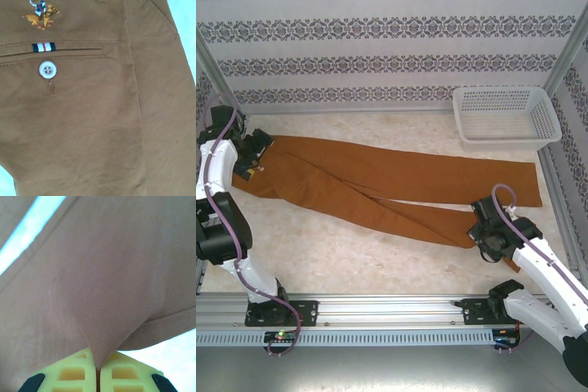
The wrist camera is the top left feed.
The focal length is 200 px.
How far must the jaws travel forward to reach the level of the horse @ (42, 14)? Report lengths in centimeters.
Close to 12.8cm.
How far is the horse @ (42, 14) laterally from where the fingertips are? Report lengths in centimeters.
Approximately 4.9cm to the left.
